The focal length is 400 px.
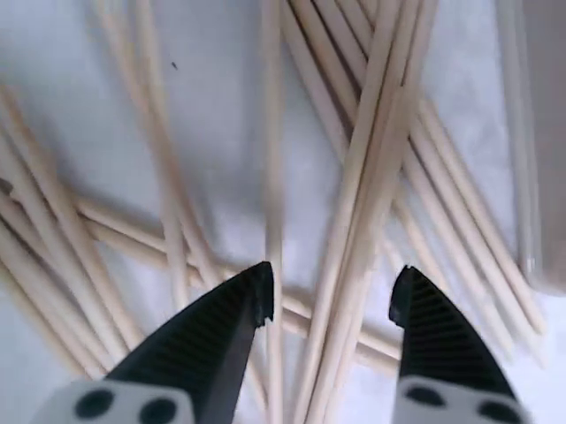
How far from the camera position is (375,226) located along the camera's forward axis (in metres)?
0.143

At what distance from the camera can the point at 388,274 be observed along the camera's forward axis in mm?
149

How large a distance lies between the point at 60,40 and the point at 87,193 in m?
0.047

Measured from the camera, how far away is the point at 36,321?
139 millimetres

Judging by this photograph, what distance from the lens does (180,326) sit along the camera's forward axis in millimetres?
98

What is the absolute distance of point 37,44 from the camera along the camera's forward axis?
0.119 meters

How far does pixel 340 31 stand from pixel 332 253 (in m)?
0.073

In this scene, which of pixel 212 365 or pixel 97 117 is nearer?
pixel 212 365

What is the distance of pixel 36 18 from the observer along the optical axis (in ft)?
0.386

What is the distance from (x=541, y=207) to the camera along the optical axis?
0.446 feet

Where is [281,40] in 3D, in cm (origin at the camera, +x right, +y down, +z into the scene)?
(-0.4, -5.5, 12.7)

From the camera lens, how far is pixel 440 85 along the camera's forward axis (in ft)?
0.450

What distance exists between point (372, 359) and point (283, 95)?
102 millimetres

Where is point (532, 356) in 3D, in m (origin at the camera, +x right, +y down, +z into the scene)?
(0.099, 0.060, 0.165)

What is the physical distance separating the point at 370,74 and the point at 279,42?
3.2cm

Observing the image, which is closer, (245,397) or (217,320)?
(217,320)

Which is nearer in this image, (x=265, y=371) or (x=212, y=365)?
(x=212, y=365)

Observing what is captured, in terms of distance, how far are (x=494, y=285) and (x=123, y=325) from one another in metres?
0.136

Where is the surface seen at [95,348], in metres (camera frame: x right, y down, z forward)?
(-0.071, 0.049, 0.145)

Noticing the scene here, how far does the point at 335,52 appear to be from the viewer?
130 millimetres

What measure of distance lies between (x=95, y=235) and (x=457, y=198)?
0.125 m
